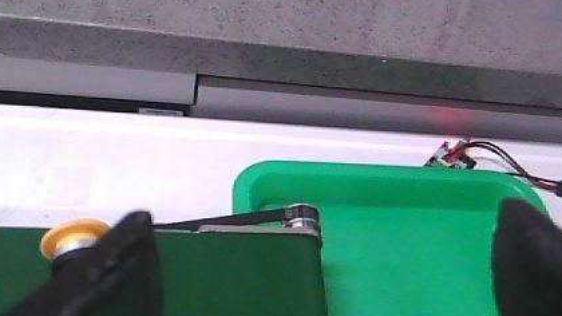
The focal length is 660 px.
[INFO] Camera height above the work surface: 40.5 centimeters
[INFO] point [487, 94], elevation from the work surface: 5.9 centimeters
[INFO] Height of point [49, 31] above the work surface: 8.4 centimeters
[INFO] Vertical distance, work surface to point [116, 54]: 6.6 centimeters
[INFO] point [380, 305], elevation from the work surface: 0.0 centimeters
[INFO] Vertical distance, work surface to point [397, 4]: 9.1 centimeters
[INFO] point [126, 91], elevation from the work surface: 1.8 centimeters
